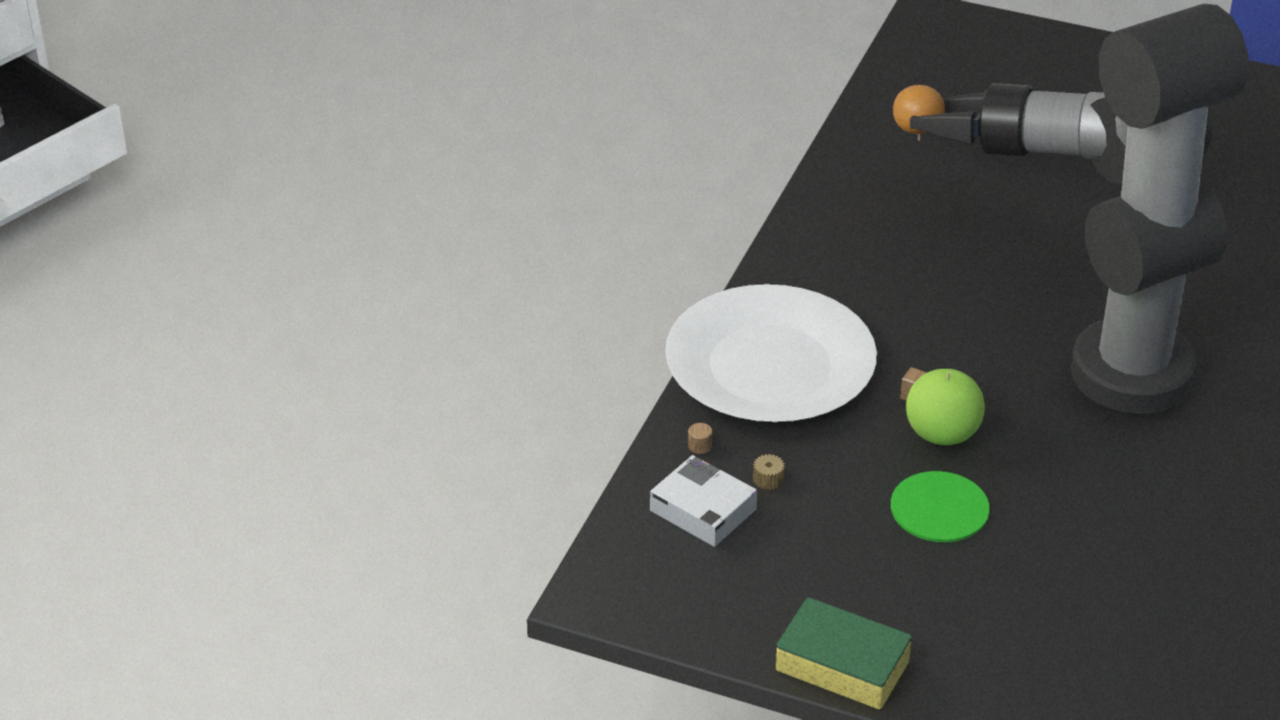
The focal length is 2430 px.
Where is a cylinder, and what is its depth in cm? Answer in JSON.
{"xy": [700, 438], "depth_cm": 257.6}
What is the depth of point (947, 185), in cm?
295.4
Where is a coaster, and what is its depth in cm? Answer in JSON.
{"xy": [940, 506], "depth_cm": 252.3}
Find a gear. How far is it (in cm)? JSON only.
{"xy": [768, 472], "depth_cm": 253.8}
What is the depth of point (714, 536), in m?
2.474
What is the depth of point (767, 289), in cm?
276.9
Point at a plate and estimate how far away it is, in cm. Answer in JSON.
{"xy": [771, 352], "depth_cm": 271.1}
